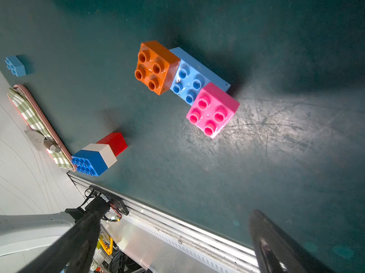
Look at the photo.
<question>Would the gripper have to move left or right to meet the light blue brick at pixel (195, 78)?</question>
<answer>Right!</answer>
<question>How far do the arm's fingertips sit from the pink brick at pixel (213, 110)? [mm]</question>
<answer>roughly 84 millimetres</answer>
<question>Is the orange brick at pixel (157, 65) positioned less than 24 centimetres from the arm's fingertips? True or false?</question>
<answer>True.</answer>
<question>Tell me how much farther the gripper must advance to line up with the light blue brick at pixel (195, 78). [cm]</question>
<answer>The light blue brick at pixel (195, 78): 8.7 centimetres.</answer>
